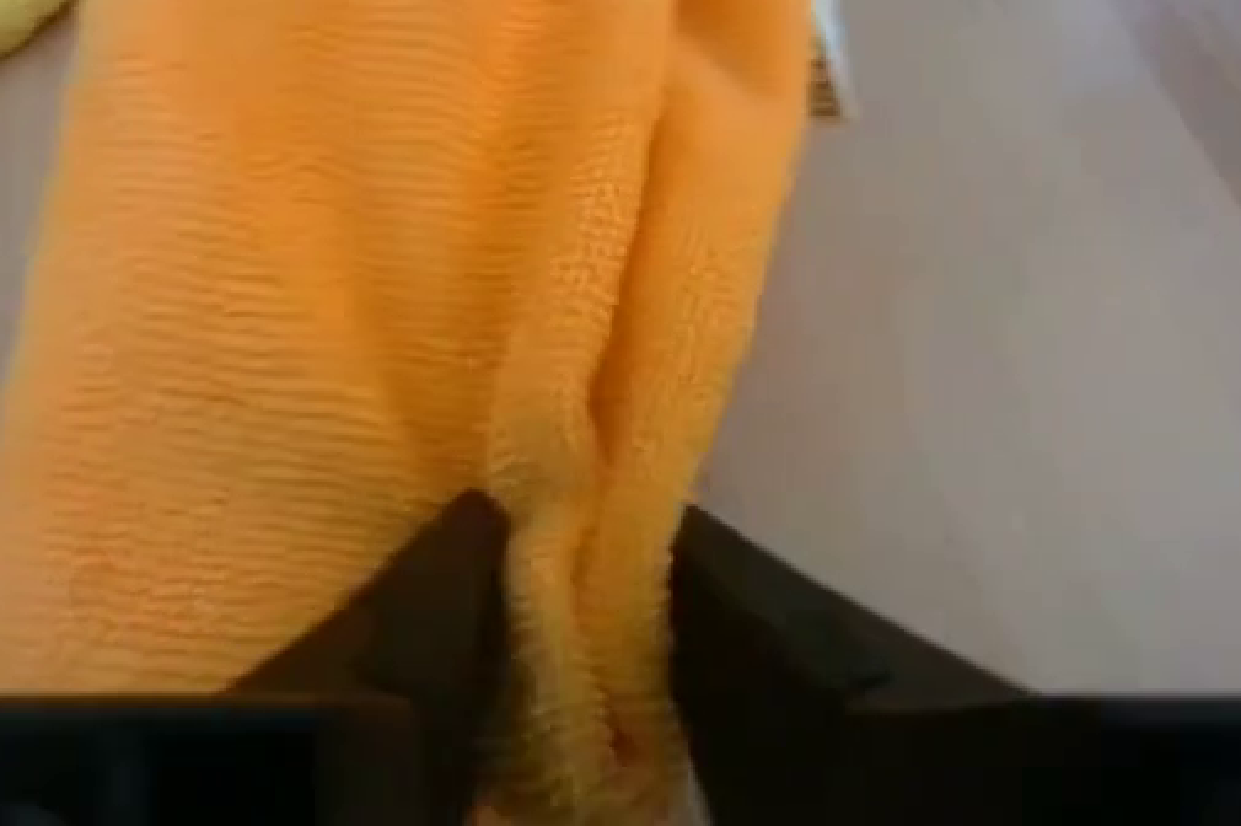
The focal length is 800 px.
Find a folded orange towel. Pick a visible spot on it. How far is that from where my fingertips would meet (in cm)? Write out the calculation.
Where the fingertips would meet: pixel (583, 523), depth ≈ 10.9 cm
Folded orange towel: pixel (583, 473), depth ≈ 9.8 cm
Forward = object depth − fingertip depth = 9.8 − 10.9 = -1.1 cm
Right of the fingertips ≈ -0.1 cm
Down from the fingertips ≈ -0.8 cm
Total distance = √(forward² + right² + down²) = √((-1.1)² + (-0.1)² + (-0.8)²) = 1.4 cm
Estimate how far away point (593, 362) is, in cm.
10.3
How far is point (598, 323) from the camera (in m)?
0.103
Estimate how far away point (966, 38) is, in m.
0.135
